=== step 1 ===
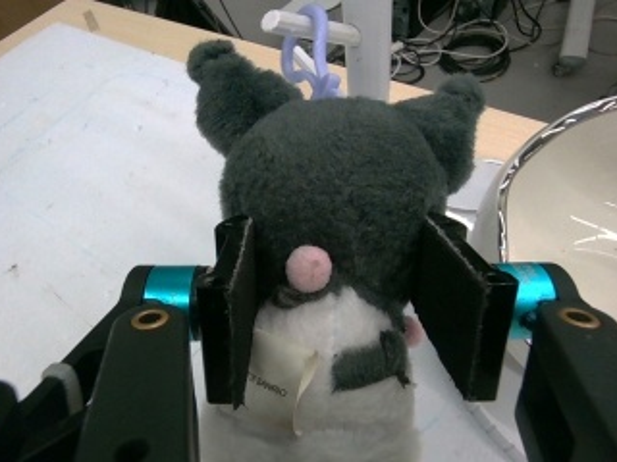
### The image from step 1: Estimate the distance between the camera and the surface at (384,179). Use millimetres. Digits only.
81

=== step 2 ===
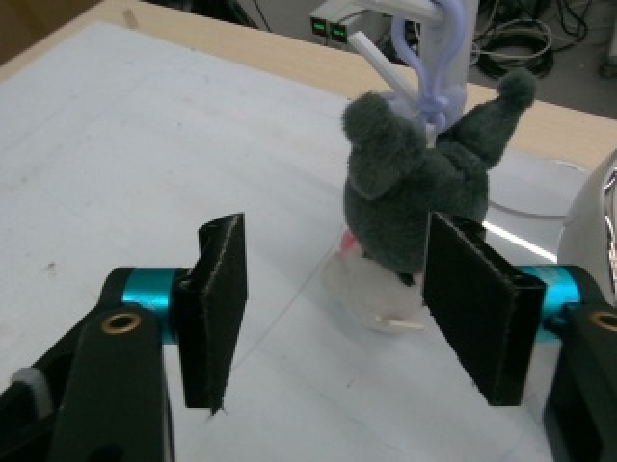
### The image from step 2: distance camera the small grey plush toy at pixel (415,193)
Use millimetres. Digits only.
162

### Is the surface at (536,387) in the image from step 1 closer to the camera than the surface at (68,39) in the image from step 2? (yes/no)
Yes

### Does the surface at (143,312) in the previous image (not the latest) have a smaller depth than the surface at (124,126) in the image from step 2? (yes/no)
Yes

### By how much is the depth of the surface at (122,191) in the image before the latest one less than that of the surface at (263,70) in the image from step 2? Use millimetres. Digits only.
75

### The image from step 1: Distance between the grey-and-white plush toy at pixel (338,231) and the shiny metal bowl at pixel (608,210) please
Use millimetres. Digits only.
194

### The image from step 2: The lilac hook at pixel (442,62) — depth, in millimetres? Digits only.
164

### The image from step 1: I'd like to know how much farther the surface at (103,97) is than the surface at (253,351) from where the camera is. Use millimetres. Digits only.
327

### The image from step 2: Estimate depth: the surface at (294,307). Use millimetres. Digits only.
244

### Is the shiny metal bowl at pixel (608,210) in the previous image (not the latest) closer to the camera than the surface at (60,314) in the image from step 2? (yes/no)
Yes

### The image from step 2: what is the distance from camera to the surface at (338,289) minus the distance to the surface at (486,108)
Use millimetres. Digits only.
41

